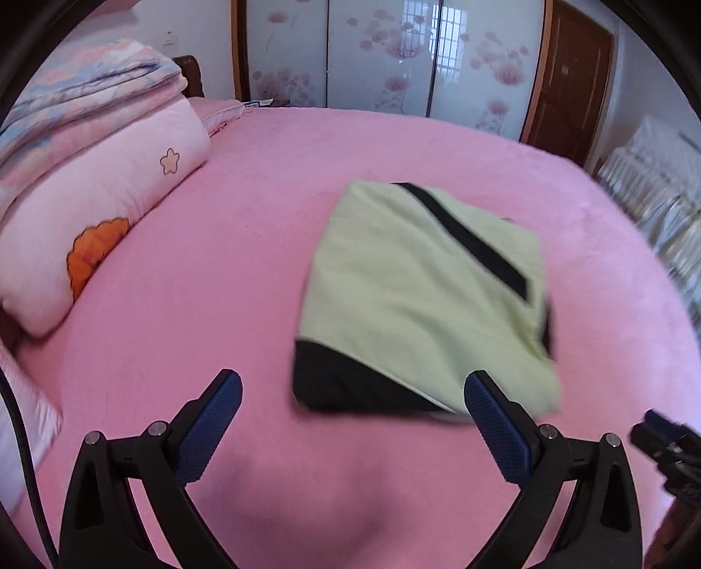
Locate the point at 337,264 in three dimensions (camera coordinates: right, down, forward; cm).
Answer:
(-1.1, -3.2, 26.6)

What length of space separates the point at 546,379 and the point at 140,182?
668 mm

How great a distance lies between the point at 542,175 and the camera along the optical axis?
59.8cm

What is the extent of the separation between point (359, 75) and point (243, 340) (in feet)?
6.093

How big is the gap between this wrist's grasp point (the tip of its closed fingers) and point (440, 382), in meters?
0.107

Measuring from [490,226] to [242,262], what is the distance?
33.1cm

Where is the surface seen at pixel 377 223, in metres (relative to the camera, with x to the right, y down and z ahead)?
(0.032, -0.083, 0.296)

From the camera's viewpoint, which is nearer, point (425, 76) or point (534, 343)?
point (534, 343)

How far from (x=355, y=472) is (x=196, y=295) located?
0.915ft

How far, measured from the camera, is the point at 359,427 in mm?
218

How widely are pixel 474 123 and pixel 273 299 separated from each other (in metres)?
1.800

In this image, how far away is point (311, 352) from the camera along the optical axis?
21.8cm

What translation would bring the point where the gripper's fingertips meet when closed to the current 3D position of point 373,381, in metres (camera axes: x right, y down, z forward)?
(0.020, 0.032, 0.075)

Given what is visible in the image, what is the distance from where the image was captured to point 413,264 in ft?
0.846

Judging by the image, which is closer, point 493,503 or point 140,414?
point 493,503

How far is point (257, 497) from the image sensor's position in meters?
0.173

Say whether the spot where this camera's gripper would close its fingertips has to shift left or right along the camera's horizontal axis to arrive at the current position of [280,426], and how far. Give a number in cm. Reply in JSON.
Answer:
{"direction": "left", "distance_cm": 6.1}

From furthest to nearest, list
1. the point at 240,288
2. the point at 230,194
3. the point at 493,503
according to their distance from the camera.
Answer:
the point at 230,194, the point at 240,288, the point at 493,503

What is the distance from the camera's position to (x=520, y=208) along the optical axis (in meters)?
0.450

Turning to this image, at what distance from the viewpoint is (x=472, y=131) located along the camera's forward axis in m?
0.804

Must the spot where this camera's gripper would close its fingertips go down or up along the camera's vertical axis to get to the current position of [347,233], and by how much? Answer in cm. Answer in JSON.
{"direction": "up", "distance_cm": 10.5}

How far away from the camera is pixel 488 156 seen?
2.083ft

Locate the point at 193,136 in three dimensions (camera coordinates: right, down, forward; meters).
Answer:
(-0.342, -0.354, 0.445)

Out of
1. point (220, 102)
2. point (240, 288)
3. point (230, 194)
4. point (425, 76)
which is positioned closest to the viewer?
point (240, 288)

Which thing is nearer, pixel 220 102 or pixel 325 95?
pixel 220 102

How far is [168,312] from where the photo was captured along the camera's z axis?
293 mm

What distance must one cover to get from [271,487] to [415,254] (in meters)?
0.259
